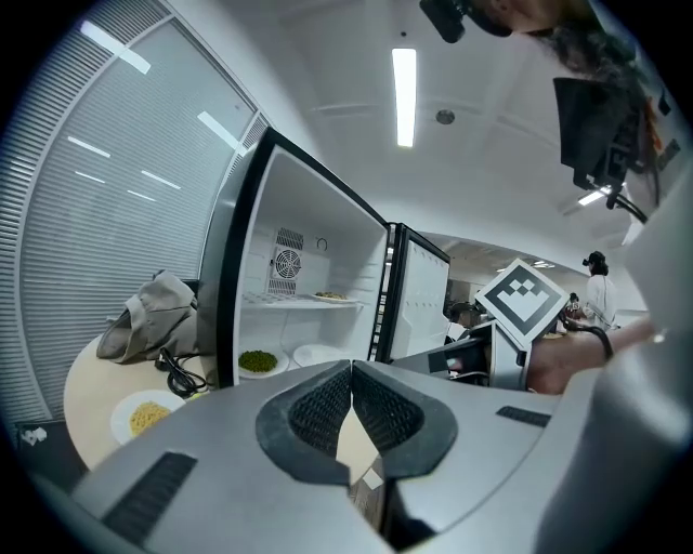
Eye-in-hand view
### Could you tell me how far apart the surface at (376, 222) and the surface at (276, 147) really are?
0.30 m

### Looking at this photo, is the surface at (381, 294) farther from the camera than the surface at (435, 215)?
no

### I'm wondering how far the surface at (413, 223) is from the surface at (435, 215).
0.41 m

### For the surface at (376, 222) and the surface at (413, 223), which is farther from the camera?
the surface at (413, 223)

### how far away is the surface at (435, 201) from the camera in this shot
2.40 m

